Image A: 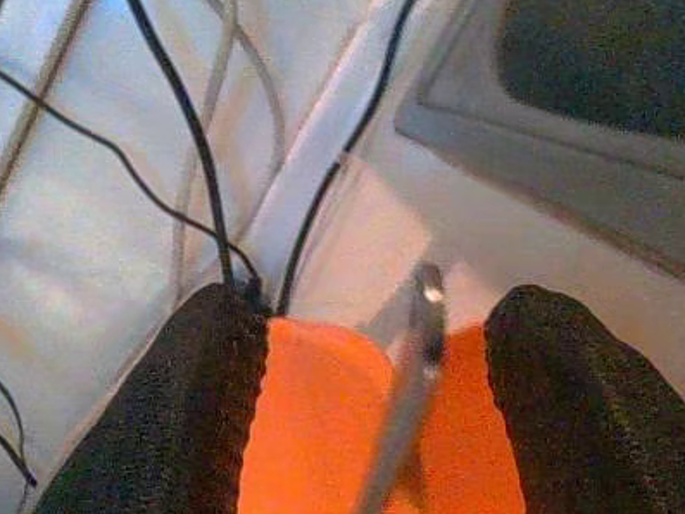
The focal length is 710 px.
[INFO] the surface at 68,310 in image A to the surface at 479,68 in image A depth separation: 126 millimetres
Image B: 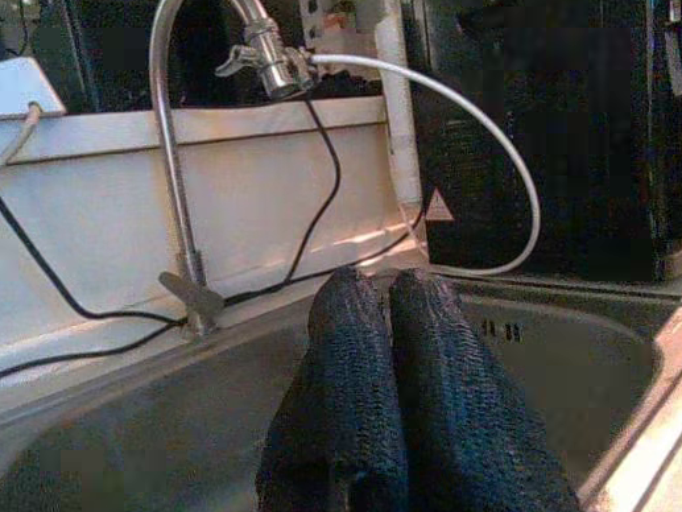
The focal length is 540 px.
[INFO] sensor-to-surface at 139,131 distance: 527 millimetres
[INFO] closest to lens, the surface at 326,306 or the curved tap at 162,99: the surface at 326,306
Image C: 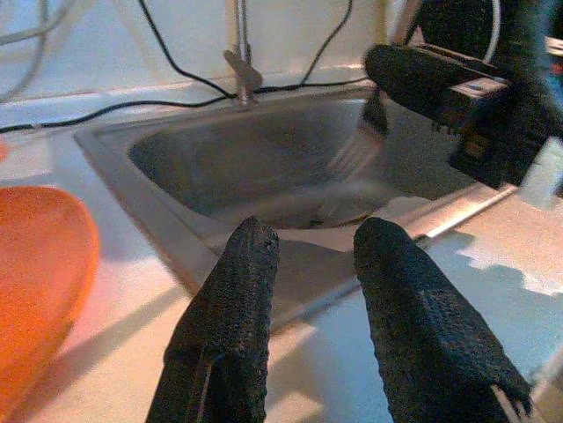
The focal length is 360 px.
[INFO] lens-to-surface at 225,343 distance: 61 millimetres
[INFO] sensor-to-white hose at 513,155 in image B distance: 476 millimetres
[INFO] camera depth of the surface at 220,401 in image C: 59 millimetres
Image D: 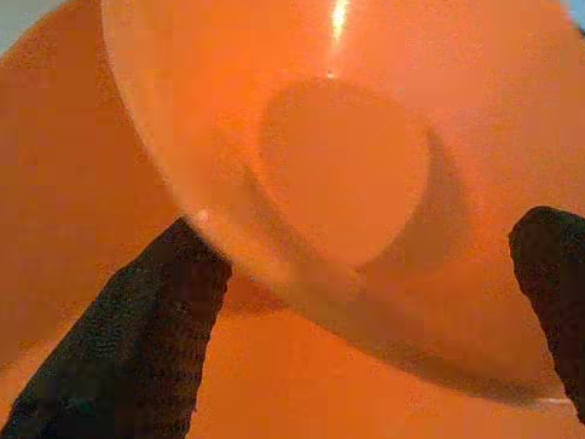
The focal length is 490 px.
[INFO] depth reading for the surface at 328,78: 163 millimetres
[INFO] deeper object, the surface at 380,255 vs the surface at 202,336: the surface at 380,255
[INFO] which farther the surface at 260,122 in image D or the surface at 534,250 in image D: the surface at 260,122 in image D
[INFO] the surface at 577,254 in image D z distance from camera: 81 millimetres
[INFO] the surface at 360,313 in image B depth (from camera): 80 millimetres
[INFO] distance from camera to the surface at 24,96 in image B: 446 millimetres
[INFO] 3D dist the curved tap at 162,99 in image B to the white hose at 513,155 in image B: 333 millimetres
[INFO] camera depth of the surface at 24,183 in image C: 309 millimetres
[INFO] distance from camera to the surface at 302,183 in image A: 480 millimetres
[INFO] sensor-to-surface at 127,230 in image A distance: 471 millimetres
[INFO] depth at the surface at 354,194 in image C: 653 millimetres
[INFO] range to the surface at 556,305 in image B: 534 millimetres
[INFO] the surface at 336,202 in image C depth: 638 millimetres
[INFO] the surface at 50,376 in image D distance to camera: 63 millimetres
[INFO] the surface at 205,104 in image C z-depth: 565 millimetres
